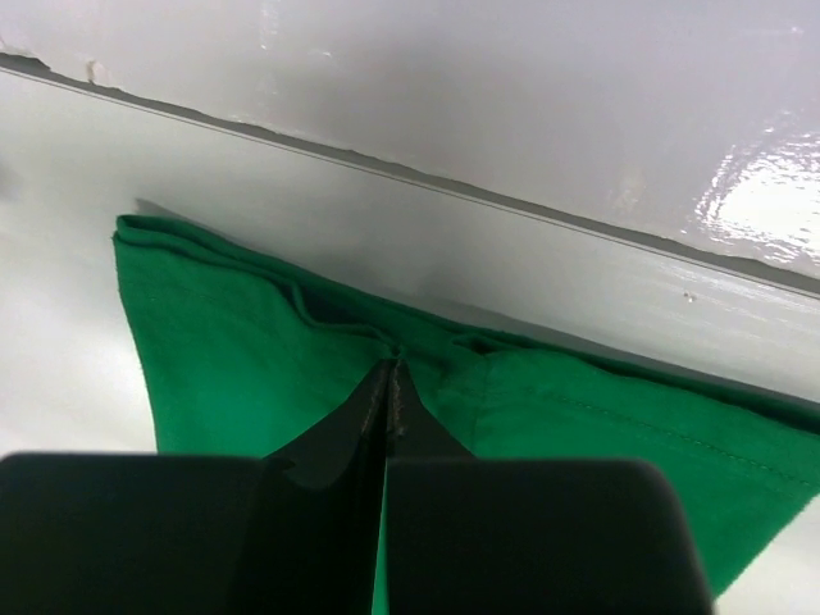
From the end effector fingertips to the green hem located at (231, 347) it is 6 cm.
